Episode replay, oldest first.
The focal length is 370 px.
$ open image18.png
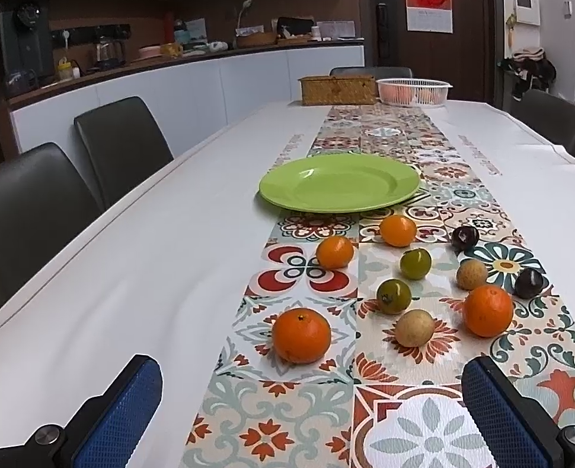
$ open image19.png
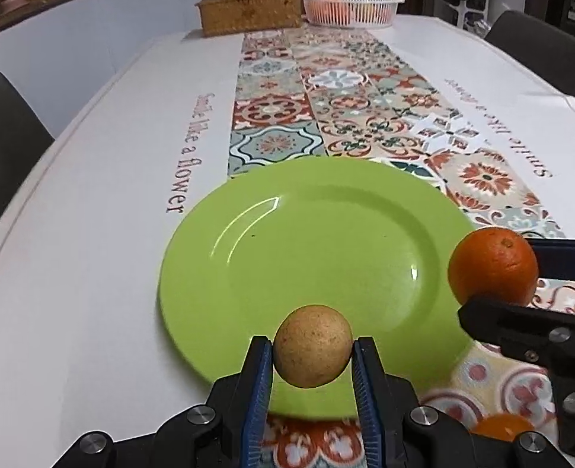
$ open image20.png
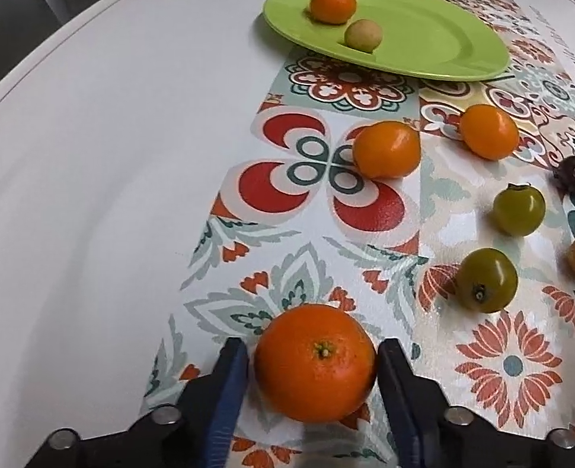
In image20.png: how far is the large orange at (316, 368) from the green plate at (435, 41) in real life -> 301 mm
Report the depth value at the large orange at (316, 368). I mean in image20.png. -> 101 mm
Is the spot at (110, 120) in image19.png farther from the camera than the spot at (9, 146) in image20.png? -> Yes
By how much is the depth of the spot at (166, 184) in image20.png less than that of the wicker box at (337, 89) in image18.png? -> 984 mm
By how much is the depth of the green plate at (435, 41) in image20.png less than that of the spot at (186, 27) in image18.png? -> 1966 mm
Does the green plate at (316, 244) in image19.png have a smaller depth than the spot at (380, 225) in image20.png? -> No
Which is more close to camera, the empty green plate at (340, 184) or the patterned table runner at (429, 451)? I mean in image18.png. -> The patterned table runner
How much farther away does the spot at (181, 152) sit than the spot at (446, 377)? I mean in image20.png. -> 68 mm
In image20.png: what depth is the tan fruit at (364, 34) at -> 236 mm
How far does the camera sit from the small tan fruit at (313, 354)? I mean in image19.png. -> 111 mm
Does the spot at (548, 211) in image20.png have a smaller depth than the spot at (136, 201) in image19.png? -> Yes
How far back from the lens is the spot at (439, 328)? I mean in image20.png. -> 139 mm
